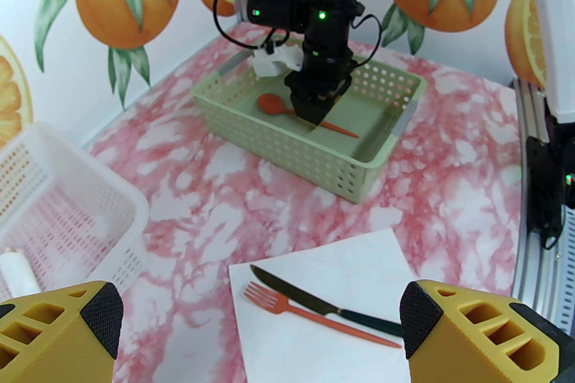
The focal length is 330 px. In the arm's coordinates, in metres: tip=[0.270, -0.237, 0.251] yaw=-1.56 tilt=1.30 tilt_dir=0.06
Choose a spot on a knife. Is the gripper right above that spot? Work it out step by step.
Knife: at (281, 286)
Where the gripper would land: (287, 371)
Error right in the image: about 0.000 m
Error up in the image: about 0.099 m
Image right, in the arm's axes = (cos(yaw), sin(yaw)) = (cos(-1.56), sin(-1.56)) = (0.011, -1.000)
Image up, in the arm's axes = (-sin(yaw), cos(yaw)) = (1.000, 0.011)
Move = error right * image right + error up * image up = 0.000 * (0.011, -1.000) + 0.099 * (1.000, 0.011) = (0.099, 0.001) m
Target = tip + move = (0.270, -0.237) + (0.099, 0.001) = (0.369, -0.236) m
Distance to move = sqrt(0.099^2 + 0.001^2) = 0.099 m
Lined up (within 0.02 m)? 0.099 >= 0.02, so no
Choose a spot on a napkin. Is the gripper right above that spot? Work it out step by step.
Napkin: at (362, 274)
Where the gripper would land: (287, 371)
Error right in the image: about 0.090 m
Error up in the image: about 0.100 m
Image right, in the arm's axes = (cos(yaw), sin(yaw)) = (cos(-1.56), sin(-1.56)) = (0.011, -1.000)
Image up, in the arm's axes = (-sin(yaw), cos(yaw)) = (1.000, 0.011)
Move = error right * image right + error up * image up = 0.090 * (0.011, -1.000) + 0.100 * (1.000, 0.011) = (0.101, -0.089) m
Target = tip + move = (0.270, -0.237) + (0.101, -0.089) = (0.371, -0.326) m
Distance to move = sqrt(0.101^2 + (-0.089)^2) = 0.135 m
Lined up (within 0.02 m)? 0.135 >= 0.02, so no
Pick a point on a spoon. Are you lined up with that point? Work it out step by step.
Spoon: at (272, 105)
Where the gripper would land: (287, 371)
Error right in the image: about 0.011 m (measured parallel to the ground, though from here the point appears left of the landing spot)
Error up in the image: about 0.392 m
Image right, in the arm's axes = (cos(yaw), sin(yaw)) = (cos(-1.56), sin(-1.56)) = (0.011, -1.000)
Image up, in the arm's axes = (-sin(yaw), cos(yaw)) = (1.000, 0.011)
Move = error right * image right + error up * image up = 0.011 * (0.011, -1.000) + 0.392 * (1.000, 0.011) = (0.392, -0.007) m
Target = tip + move = (0.270, -0.237) + (0.392, -0.007) = (0.662, -0.244) m
Distance to move = sqrt(0.392^2 + (-0.007)^2) = 0.392 m
Lined up (within 0.02 m)? 0.392 >= 0.02, so no
